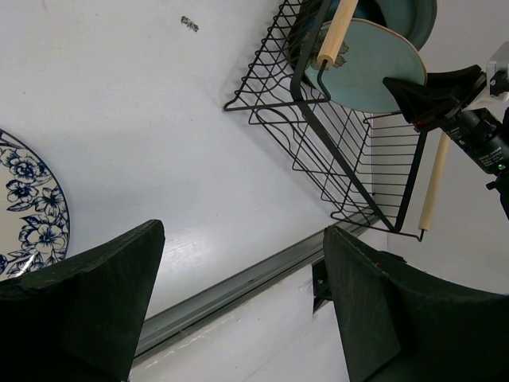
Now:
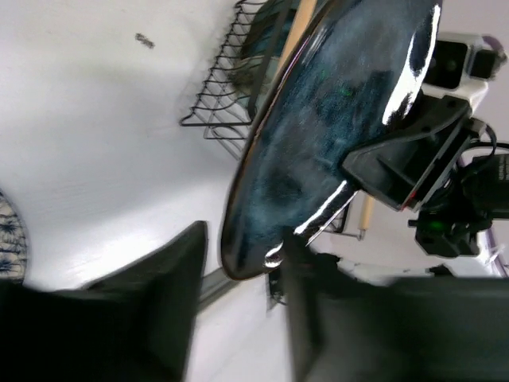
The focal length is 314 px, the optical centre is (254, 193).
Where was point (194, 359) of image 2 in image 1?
[233, 352]
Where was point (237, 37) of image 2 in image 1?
[286, 18]
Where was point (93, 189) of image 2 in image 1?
[135, 170]
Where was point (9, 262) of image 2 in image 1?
[54, 234]
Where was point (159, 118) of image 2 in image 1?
[203, 102]
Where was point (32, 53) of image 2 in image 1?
[80, 35]
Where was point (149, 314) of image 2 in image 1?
on the gripper
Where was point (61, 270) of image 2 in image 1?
hidden
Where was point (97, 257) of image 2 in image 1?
hidden
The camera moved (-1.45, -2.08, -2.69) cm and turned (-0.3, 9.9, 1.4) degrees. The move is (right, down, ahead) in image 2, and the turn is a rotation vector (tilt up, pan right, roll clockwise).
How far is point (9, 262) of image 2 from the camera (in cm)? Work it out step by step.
Same point in image 1: (54, 234)
Lens distortion: small
Corrected for the turn = (54, 234) rotated by (0.3, -9.9, -1.4) degrees = (-31, 244)
Disparity in x = -31 - 9 = -40 px
Pixels from centre = -31 - 254 = -285 px
Depth = (focal length * move right - pixels from centre * move ahead) / disparity = (314 * (-1.45) - (-285) * (-2.69)) / (-40) = (-455.3 - 766.65) / (-40) = -1221.95 / (-40) = 30.5 cm
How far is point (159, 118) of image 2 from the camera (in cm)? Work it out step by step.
Same point in image 1: (203, 102)
Lens distortion: small
Corrected for the turn = (203, 102) rotated by (0.3, -9.9, -1.4) degrees = (143, 98)
Disparity in y = 98 - 118 = -20 px
Pixels from centre = 98 - 193 = -95 px
Depth = (focal length * move down - pixels from centre * move ahead) / disparity = (314 * (-2.08) - (-95) * (-2.69)) / (-20) = (-653.12 - 255.55) / (-20) = -908.67 / (-20) = 45.4 cm
